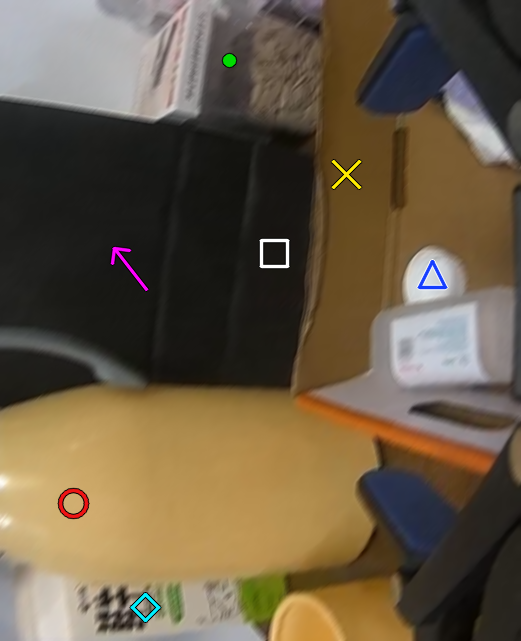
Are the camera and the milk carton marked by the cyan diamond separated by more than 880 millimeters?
No.
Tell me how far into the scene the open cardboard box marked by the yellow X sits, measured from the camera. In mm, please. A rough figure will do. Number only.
361
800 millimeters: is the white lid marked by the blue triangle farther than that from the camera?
No.
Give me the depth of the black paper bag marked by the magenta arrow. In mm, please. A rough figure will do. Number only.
437
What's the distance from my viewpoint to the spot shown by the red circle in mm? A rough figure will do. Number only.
294
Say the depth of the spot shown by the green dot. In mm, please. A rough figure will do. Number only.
433
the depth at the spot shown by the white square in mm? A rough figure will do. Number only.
484
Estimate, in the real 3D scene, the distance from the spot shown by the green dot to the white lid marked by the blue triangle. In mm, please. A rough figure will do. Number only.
255
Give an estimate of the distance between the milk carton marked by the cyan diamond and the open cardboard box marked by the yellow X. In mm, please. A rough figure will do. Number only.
367
